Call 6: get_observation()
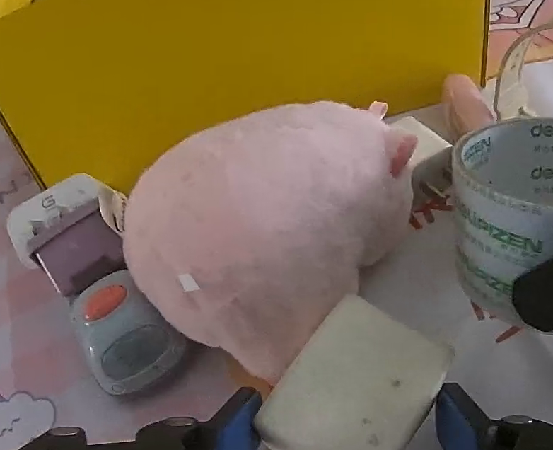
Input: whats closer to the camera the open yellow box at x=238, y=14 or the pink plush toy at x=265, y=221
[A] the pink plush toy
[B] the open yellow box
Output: A
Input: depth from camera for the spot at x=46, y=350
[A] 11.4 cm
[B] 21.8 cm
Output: B
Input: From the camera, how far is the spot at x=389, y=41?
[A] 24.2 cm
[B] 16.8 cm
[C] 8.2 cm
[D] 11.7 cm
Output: A
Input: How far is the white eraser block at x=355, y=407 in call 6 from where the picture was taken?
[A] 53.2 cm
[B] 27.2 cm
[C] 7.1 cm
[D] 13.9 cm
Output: D
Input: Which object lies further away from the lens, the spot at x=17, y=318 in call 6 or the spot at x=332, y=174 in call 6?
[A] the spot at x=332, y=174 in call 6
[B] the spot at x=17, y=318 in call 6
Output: B
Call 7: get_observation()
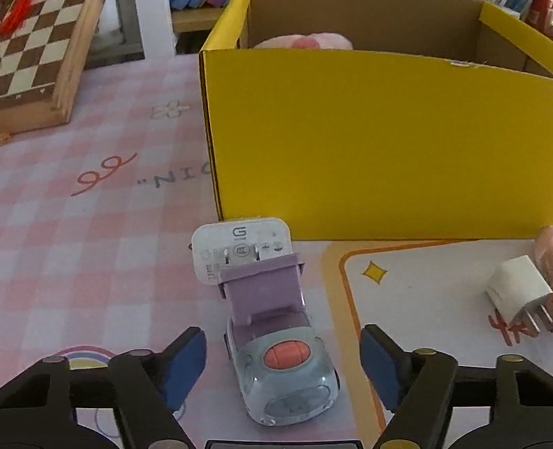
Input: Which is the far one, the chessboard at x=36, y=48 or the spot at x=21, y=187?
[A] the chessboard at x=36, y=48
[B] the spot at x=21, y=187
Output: A
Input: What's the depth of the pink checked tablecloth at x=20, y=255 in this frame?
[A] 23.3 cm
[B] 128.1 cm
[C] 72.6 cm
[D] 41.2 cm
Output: A
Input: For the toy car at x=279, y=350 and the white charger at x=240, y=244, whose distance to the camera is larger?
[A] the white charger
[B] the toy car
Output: A
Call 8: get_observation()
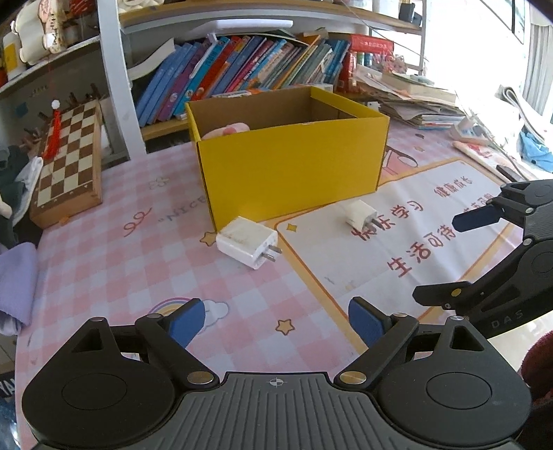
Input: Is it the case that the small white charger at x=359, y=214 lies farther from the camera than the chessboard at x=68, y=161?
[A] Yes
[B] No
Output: B
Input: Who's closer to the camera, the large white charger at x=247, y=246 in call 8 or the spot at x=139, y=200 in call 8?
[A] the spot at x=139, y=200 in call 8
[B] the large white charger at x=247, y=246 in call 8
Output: B
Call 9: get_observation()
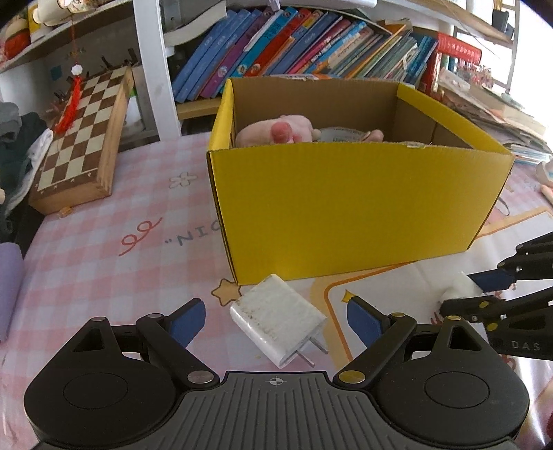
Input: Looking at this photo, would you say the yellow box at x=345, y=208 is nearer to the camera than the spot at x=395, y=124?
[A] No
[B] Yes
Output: B
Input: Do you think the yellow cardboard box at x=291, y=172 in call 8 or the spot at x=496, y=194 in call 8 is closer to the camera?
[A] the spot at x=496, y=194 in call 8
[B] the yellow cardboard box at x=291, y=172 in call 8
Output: B
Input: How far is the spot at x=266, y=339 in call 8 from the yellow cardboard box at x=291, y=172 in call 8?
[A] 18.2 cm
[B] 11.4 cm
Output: A
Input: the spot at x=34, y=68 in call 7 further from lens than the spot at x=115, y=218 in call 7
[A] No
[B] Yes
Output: B
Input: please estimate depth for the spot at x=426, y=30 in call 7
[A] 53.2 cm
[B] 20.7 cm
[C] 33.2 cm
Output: C
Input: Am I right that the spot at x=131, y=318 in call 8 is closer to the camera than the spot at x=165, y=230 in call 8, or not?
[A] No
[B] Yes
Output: B
